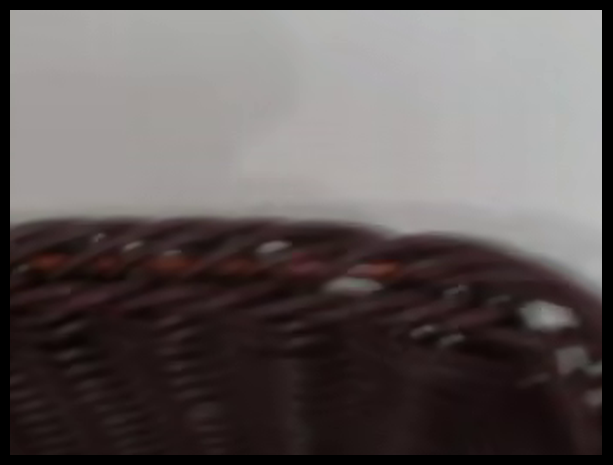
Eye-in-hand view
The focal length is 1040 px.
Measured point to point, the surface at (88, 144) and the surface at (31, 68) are 31 millimetres apart.
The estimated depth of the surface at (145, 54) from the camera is 315 millimetres.
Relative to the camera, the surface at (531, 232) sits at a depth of 296 millimetres.
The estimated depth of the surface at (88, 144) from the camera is 311 millimetres.
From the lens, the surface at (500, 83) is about 300 millimetres away.
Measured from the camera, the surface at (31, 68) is 318 millimetres away.
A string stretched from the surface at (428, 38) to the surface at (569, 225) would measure 66 millimetres.
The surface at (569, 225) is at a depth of 297 millimetres.
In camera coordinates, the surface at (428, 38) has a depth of 305 millimetres.
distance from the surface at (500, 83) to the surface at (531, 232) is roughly 43 millimetres
